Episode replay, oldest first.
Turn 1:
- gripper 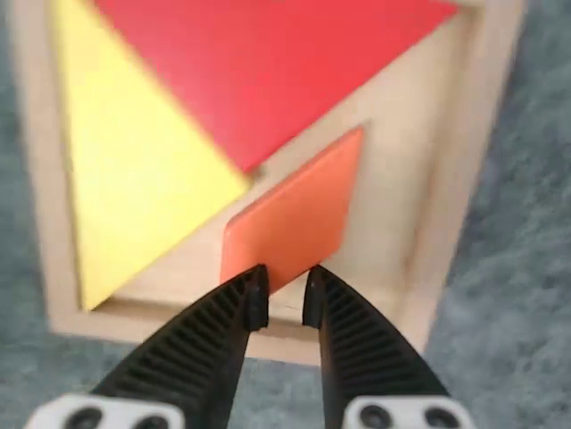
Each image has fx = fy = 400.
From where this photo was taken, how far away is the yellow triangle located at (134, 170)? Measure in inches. 4.5 inches
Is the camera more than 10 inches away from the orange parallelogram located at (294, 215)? nope
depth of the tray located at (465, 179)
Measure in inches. 4.7 inches
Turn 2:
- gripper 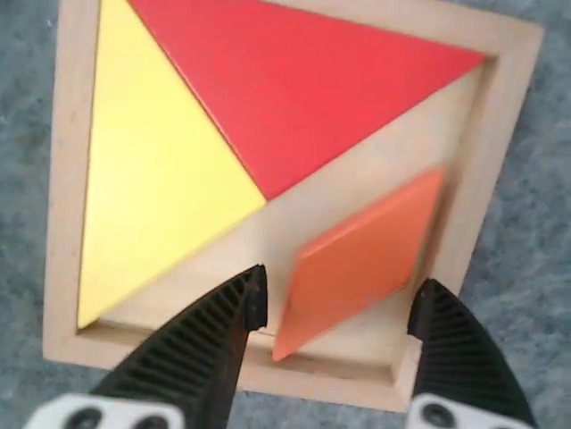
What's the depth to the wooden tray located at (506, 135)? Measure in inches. 4.6 inches
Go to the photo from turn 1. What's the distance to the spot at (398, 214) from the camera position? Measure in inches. 4.9 inches
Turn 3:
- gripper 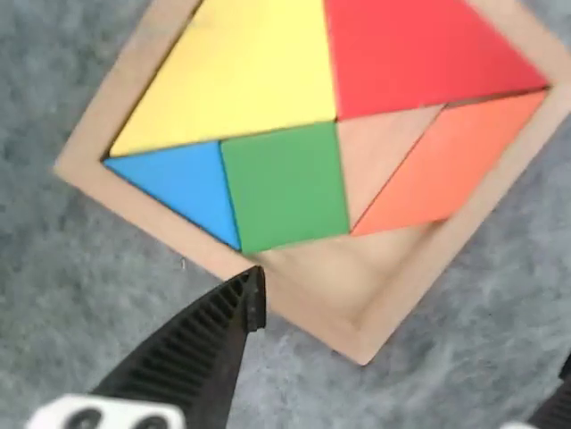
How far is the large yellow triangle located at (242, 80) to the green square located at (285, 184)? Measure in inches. 1.3 inches
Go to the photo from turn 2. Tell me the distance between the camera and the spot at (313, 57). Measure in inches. 4.3 inches
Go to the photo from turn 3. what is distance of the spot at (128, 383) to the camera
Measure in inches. 3.1 inches
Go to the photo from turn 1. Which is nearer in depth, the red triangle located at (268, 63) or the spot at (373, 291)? the red triangle located at (268, 63)
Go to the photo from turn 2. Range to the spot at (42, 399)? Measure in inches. 5.5 inches
